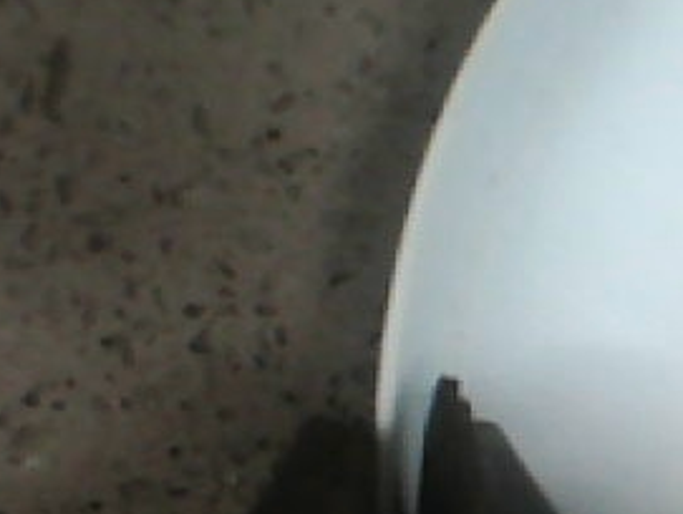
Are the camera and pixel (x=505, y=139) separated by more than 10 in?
No.
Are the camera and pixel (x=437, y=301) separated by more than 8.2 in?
No.
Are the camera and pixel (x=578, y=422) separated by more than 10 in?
No.
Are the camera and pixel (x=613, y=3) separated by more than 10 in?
No.
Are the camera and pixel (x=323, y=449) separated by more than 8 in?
No.
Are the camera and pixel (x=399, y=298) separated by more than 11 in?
No.
